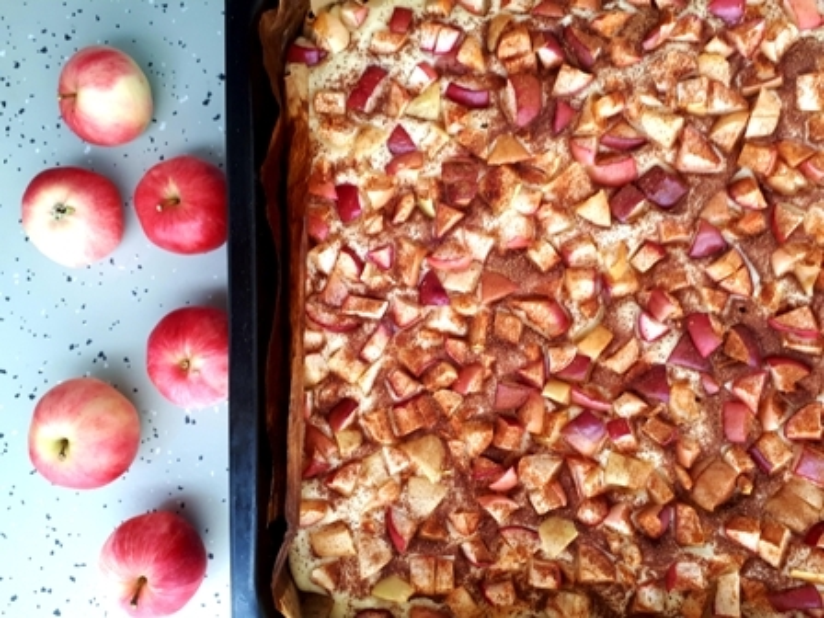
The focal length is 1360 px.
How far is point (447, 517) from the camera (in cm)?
77.5
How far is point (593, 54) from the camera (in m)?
0.766
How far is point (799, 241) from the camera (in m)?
0.762
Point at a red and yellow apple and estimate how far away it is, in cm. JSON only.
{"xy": [83, 434], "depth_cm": 78.7}
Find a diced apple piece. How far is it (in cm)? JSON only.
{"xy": [714, 484], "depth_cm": 76.0}
